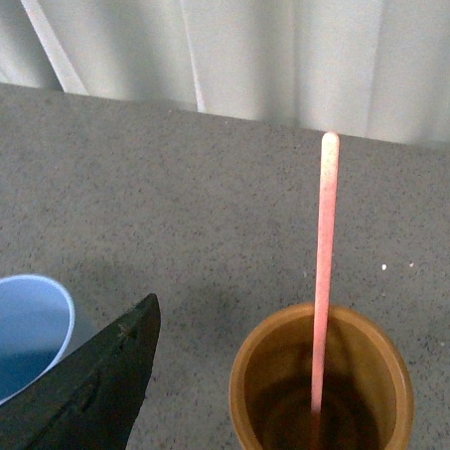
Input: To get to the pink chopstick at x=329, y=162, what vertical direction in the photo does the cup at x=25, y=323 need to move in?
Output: up
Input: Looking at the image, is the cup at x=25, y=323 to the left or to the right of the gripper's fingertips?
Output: left
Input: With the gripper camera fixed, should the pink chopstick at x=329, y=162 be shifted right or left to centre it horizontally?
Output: left
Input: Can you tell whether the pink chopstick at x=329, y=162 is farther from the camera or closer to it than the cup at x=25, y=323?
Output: closer
